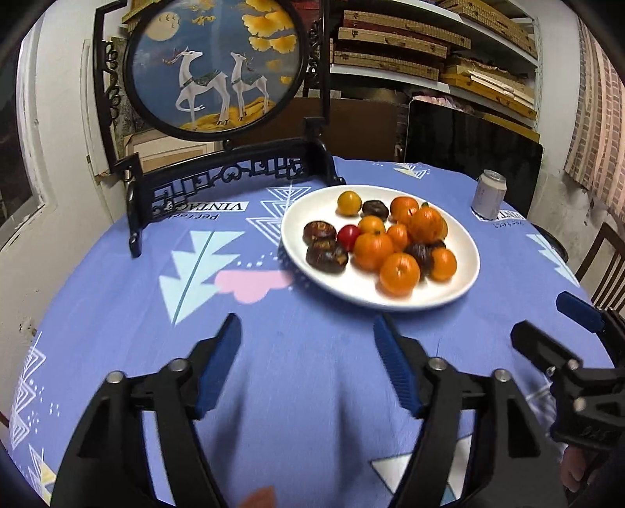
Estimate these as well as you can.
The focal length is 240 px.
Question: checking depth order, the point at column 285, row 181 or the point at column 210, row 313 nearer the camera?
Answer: The point at column 210, row 313

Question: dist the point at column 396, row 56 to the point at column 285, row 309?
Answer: Roughly 123.8 cm

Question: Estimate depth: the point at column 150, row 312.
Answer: Roughly 21.6 cm

